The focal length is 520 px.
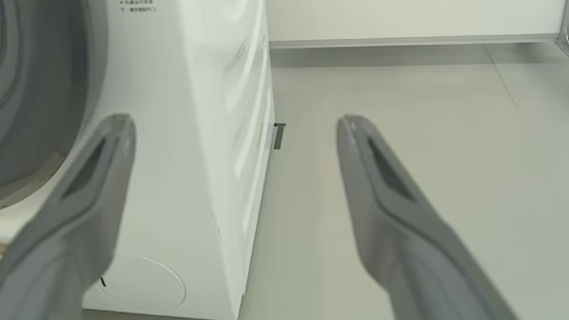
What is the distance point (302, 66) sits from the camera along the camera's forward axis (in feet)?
3.981

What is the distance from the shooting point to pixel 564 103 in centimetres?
103.5

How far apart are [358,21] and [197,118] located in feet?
2.359

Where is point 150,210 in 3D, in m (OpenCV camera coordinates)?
(-0.139, 0.051, 0.529)

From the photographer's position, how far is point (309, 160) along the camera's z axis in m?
0.934

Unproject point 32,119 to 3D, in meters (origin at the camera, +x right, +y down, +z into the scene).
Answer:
(-0.220, -0.036, 0.426)

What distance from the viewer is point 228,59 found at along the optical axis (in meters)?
0.555

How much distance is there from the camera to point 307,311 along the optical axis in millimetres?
686

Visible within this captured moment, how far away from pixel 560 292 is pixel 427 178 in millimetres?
251

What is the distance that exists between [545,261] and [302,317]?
1.088 ft

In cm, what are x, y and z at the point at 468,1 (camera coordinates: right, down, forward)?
(36.1, -31.7, 105.6)

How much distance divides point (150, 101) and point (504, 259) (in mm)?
540

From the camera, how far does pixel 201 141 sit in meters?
0.473

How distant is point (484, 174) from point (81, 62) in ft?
2.288

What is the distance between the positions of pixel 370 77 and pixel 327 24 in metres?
0.152

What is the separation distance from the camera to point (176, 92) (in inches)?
17.36

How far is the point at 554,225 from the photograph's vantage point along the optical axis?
2.594 feet

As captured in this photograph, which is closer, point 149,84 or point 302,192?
point 149,84

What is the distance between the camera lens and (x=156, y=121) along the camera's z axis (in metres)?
0.459
